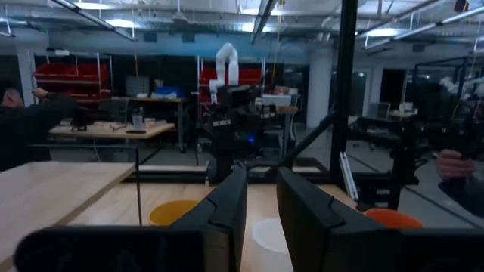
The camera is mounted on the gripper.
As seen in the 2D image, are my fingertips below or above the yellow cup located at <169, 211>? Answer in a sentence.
In the 2D image, the fingertips are above the yellow cup located at <169, 211>.

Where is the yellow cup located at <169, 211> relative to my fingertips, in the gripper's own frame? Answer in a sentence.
The TCP reaches the yellow cup located at <169, 211> after a tool-frame translation of 121 mm to the left, 169 mm down and 204 mm forward.

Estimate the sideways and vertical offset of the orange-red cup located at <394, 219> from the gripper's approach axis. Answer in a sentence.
The in-plane displacement from the gripper axis to the orange-red cup located at <394, 219> amounts to 229 mm to the right and 198 mm down.

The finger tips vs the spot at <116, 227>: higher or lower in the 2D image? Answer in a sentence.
In the 2D image, the finger tips appear higher than the spot at <116, 227>.

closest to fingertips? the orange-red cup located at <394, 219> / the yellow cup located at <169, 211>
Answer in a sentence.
Among the orange-red cup located at <394, 219> and the yellow cup located at <169, 211>, the end effector's fingertips are closer to the yellow cup.

